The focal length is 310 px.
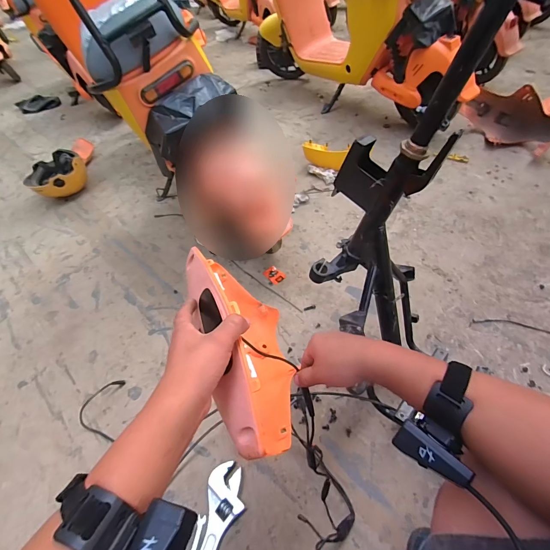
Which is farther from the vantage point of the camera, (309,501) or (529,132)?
(529,132)

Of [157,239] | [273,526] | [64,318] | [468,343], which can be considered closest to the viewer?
[273,526]

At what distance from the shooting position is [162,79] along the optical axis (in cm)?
77.3

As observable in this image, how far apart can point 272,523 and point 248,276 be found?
0.678 meters

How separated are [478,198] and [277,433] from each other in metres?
1.330

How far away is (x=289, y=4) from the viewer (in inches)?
69.64

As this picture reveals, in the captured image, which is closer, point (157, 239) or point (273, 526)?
point (273, 526)

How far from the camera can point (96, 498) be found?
0.765ft

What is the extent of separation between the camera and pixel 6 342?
0.973m

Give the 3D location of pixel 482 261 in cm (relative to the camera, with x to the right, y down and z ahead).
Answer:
(71.2, -4.8, 107.0)

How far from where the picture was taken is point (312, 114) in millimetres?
1908

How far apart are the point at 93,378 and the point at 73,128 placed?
1.966 metres

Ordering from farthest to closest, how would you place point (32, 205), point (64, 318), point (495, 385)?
point (32, 205) → point (64, 318) → point (495, 385)

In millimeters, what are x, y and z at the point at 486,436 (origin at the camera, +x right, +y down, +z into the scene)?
(183, 140, 270)

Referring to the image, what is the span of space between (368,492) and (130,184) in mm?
1537

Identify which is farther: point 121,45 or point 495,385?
point 121,45

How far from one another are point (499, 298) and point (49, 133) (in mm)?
2666

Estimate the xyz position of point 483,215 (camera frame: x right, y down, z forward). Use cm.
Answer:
(80.9, -23.2, 121.1)

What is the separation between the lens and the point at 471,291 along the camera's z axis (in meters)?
0.990

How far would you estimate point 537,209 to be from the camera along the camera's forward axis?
125.7 centimetres

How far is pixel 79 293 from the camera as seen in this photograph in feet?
3.576

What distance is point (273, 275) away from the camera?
106.6cm

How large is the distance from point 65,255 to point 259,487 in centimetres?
111.3
